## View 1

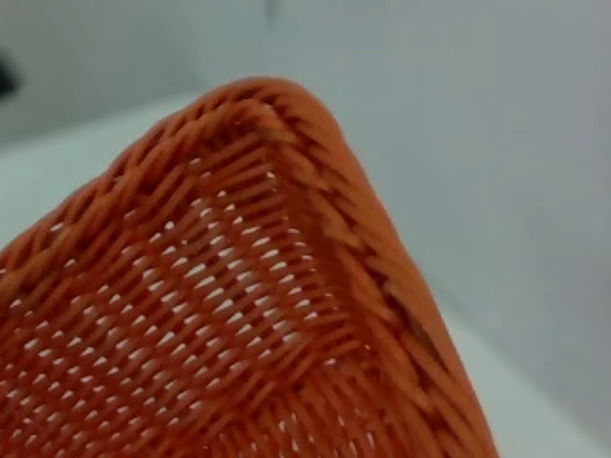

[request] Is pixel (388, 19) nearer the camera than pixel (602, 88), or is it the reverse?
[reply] Pixel (602, 88).
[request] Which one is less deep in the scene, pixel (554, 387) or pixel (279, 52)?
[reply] Pixel (554, 387).
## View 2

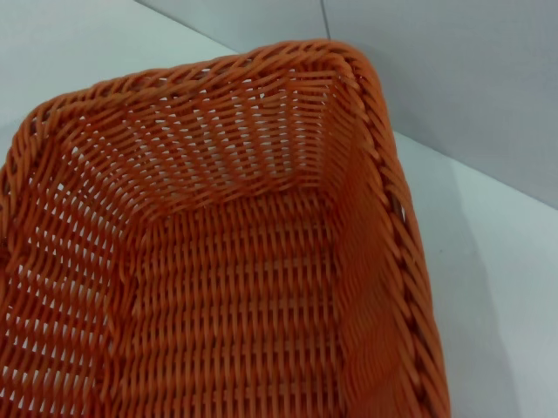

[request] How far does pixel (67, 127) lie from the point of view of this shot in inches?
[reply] 12.2 inches.
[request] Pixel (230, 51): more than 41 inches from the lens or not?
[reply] No.
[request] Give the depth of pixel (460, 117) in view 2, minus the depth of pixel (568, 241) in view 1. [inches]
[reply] -8.4 inches.
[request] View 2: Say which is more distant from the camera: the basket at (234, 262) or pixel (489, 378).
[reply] The basket at (234, 262).
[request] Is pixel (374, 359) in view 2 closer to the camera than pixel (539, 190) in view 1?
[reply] Yes.
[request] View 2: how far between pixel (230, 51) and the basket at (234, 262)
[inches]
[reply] 7.9 inches.
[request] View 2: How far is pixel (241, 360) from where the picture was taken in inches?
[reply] 12.0 inches.
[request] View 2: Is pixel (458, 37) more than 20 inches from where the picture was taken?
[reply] No.
